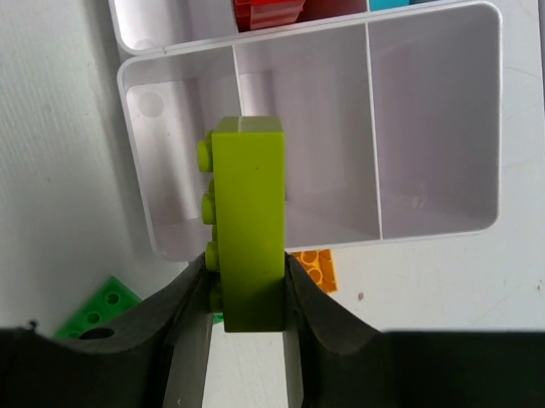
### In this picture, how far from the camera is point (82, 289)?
Roughly 24.4 centimeters.

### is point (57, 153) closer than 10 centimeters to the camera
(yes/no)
No.

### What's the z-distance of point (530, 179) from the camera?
Roughly 36.6 centimeters.

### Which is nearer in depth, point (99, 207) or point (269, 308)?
Point (269, 308).

